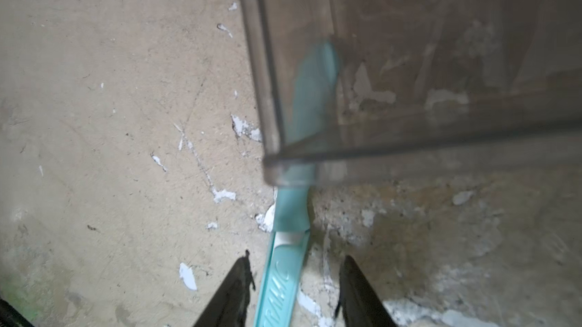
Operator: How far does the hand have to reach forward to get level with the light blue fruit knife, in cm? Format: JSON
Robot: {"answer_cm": 5.0}
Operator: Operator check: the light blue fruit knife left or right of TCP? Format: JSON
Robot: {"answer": "right"}
